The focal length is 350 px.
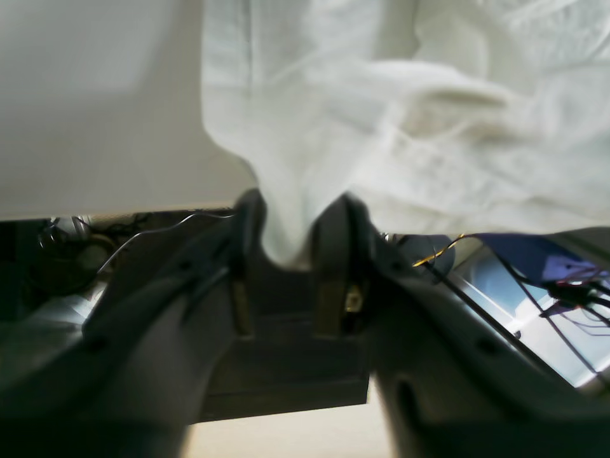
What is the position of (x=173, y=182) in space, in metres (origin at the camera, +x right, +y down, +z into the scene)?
(-0.060, -0.021, 0.155)

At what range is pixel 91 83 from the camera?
5.31 inches

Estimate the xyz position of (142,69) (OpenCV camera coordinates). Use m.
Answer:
(-0.065, -0.063, 0.136)

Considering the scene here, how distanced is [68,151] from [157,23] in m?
0.06

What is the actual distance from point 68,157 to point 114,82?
38 mm

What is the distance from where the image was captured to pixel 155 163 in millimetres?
151

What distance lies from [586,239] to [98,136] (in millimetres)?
377

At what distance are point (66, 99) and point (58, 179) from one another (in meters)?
0.03

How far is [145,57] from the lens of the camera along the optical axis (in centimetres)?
13.4

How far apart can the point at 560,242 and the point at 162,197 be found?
13.80 inches

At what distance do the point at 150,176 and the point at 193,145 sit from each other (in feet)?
0.08

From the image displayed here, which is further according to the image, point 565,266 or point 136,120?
point 565,266

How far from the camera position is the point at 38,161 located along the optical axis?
0.14 meters

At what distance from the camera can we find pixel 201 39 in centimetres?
13.3

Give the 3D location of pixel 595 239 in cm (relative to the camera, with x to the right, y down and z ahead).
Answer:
(25.2, 0.9, 30.3)

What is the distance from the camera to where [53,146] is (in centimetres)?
14.2

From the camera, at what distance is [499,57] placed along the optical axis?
0.14m

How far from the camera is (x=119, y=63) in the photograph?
134 mm

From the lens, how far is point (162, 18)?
0.427ft

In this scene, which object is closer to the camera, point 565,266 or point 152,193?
point 152,193
